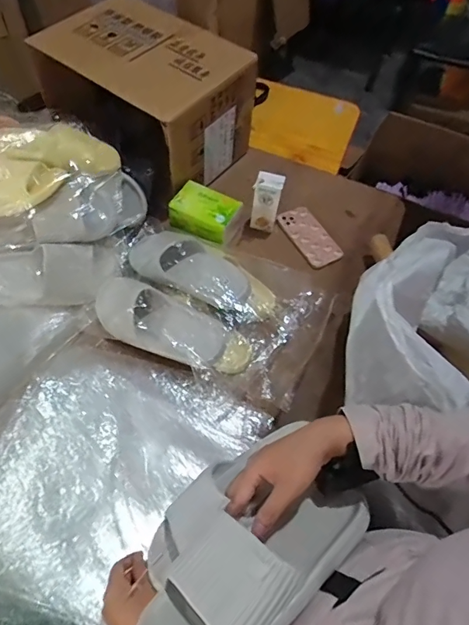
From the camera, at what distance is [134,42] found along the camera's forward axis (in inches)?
31.09

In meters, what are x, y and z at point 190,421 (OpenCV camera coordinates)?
(-0.073, 0.178, 0.687)

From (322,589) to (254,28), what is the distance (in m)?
1.809

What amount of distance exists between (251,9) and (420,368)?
1.569 metres

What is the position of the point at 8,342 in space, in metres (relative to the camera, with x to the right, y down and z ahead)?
(-0.401, 0.053, 0.739)

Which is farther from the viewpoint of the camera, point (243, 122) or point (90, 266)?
point (243, 122)

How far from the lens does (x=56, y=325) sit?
30.21 inches

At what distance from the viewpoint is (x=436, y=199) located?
1.306m

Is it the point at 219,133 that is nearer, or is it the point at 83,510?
the point at 83,510

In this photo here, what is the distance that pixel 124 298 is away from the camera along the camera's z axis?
73.9cm

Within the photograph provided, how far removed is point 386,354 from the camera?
2.155 ft

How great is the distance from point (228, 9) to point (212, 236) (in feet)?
3.941

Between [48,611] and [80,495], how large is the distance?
13.9cm

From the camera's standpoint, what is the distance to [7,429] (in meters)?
0.659

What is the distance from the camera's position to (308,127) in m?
1.103

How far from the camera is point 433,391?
1.705 feet

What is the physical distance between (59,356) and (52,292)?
0.382 feet

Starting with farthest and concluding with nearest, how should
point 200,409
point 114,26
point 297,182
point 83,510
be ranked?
point 297,182 → point 114,26 → point 200,409 → point 83,510

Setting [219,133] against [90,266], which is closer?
[90,266]

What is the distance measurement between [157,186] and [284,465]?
653mm

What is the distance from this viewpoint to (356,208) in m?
0.986

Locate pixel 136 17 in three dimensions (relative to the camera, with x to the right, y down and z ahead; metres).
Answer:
(-0.201, -0.604, 0.853)

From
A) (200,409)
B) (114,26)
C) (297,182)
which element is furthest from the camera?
(297,182)
